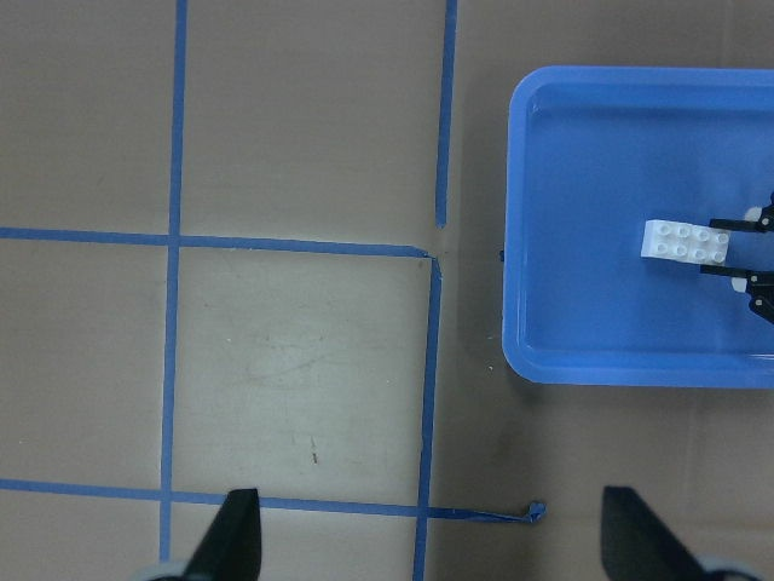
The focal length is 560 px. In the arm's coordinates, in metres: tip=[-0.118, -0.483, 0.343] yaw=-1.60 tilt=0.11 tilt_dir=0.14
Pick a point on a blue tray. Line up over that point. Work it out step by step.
Blue tray: at (617, 148)
Going straight down, the gripper lands at: (414, 351)
Offset right in the picture ~ 0.183 m
Offset up in the picture ~ 0.177 m
Picture right, in the arm's axes = (cos(yaw), sin(yaw)) = (cos(-1.60), sin(-1.60)) = (-0.029, -1.000)
Picture up, in the arm's axes = (-sin(yaw), cos(yaw)) = (1.000, -0.029)
Move = offset right * picture right + offset up * picture up = 0.183 * (-0.029, -1.000) + 0.177 * (1.000, -0.029) = (0.172, -0.188) m
New position = tip + move = (-0.118, -0.483) + (0.172, -0.188) = (0.054, -0.671) m
Distance to move = sqrt(0.172**2 + (-0.188)**2) = 0.255 m
Already lined up (within 0.02 m)? 0.255 >= 0.02, so no
